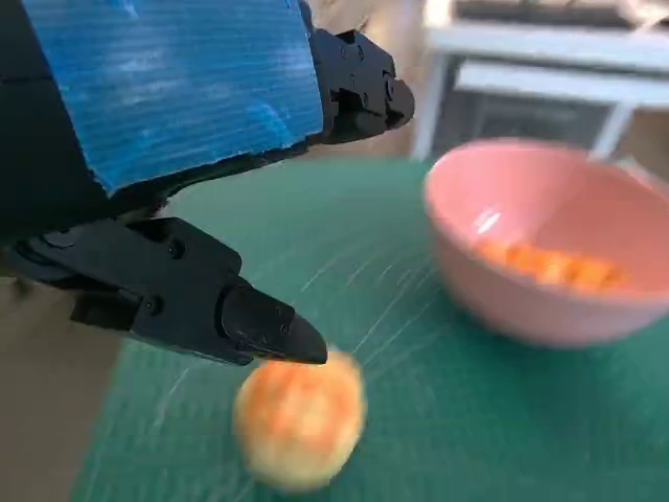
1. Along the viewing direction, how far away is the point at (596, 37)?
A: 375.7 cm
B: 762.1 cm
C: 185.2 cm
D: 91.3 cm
D
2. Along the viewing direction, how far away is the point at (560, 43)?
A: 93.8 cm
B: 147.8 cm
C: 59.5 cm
A
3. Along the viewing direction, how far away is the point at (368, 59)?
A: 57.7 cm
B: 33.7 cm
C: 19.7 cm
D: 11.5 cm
D
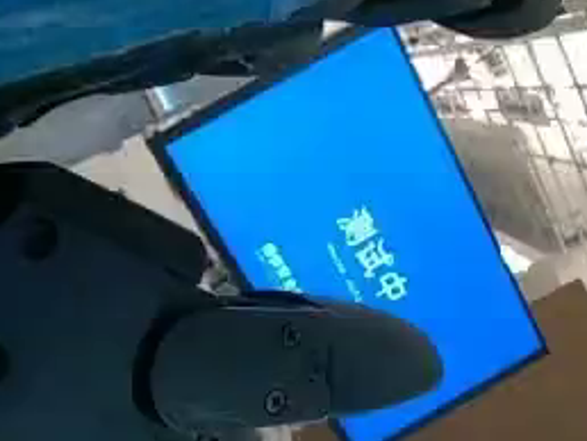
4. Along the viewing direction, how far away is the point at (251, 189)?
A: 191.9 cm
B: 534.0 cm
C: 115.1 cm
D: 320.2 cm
C
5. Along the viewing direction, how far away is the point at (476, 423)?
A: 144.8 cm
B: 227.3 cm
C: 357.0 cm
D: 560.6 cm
C
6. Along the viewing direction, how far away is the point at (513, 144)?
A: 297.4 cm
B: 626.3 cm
B
